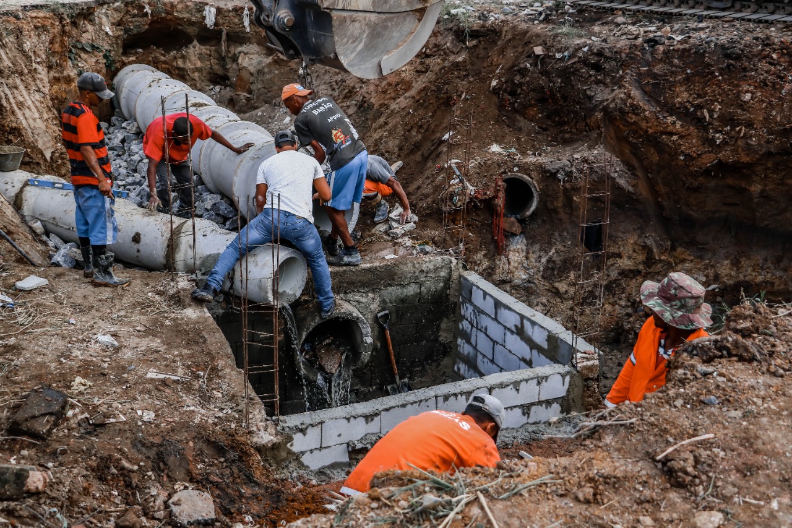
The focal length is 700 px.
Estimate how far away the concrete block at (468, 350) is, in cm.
723.4
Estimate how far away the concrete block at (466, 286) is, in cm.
703.5
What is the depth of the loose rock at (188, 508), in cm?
374.2
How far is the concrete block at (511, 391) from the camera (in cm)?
532.0
